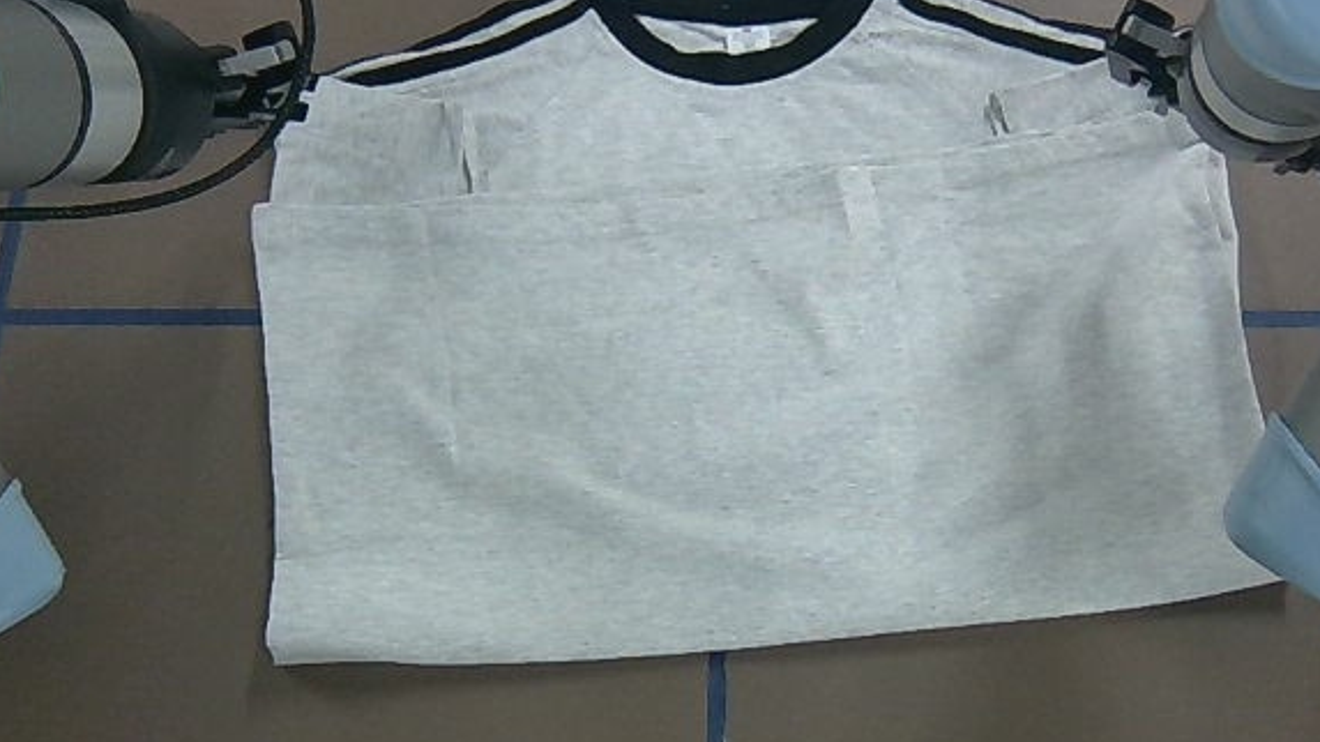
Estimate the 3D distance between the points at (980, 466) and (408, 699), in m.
0.321
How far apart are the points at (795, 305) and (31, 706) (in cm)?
45.0
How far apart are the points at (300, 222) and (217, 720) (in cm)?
27.8
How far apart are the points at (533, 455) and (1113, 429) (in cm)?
30.9
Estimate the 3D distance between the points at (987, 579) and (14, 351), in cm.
54.6
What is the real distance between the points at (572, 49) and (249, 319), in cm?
24.8
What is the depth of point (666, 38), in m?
0.959
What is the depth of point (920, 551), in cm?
84.2
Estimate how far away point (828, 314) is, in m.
0.886
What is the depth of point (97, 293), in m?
0.899
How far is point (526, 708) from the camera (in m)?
0.822
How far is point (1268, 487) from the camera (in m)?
0.573
